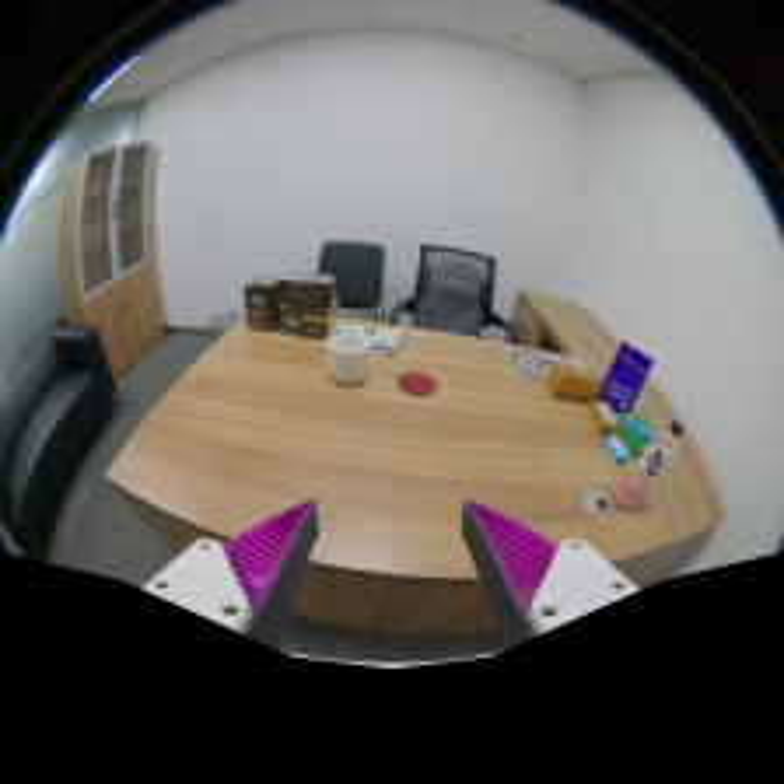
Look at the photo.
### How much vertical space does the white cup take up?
About 3.6 inches.

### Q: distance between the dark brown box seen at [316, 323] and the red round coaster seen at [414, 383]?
About 12.5 inches.

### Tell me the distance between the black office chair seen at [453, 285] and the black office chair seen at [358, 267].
About 22.5 inches.

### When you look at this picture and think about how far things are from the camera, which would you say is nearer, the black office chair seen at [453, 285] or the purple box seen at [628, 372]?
The purple box.

